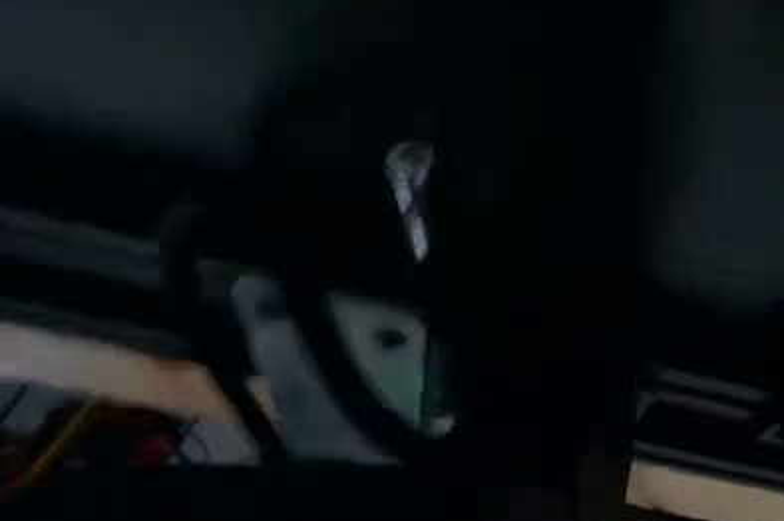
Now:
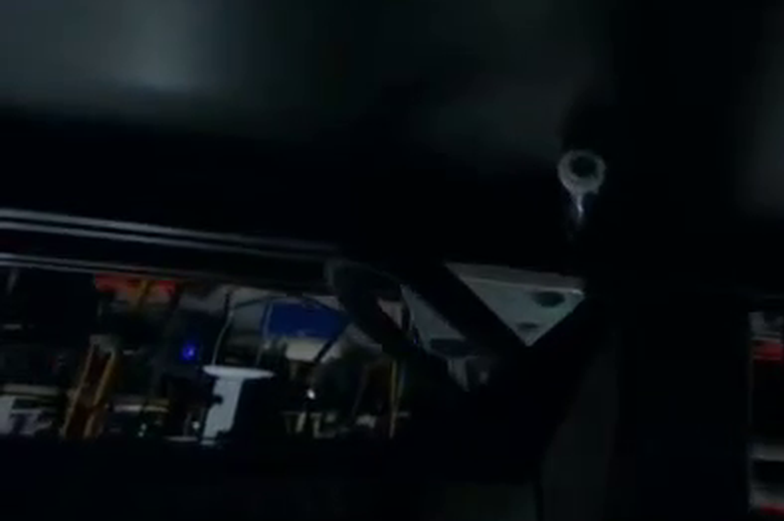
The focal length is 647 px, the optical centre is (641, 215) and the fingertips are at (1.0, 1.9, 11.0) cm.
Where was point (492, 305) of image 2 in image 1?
[353, 335]
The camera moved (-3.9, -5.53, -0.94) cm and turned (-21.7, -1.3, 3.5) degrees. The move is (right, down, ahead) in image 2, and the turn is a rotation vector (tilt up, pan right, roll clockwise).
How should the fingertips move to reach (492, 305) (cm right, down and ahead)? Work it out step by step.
Same point in image 1: (353, 335)
Lens distortion: small
Without the rotation = (353, 335) rotated by (21.7, 1.3, -3.5) degrees = (371, 104)
Disparity in y = 104 - 305 = -201 px
Pixels from centre = 104 - 215 = -111 px
Depth = (focal length × move down - pixels from centre × move ahead) / disparity = (647 × (-5.53) - (-111) × (-0.94)) / (-201) = (-3577.91 - 104.34) / (-201) = -3682.25 / (-201) = 18.3 cm
Right of the camera = (x - centre x) × depth / focal length = (492 - 641) × 18.3 / 647 = -4.2 cm
Down from the camera = (y - centre y) × depth / focal length = (305 - 215) × 18.3 / 647 = 2.5 cm
Offset = (right, down, depth) - fingertips = (-4.2, 2.5, 18.3) - (1.0, 1.9, 11.0) = (-5.2, 0.6, 7.3) cm
Between the fingers? no
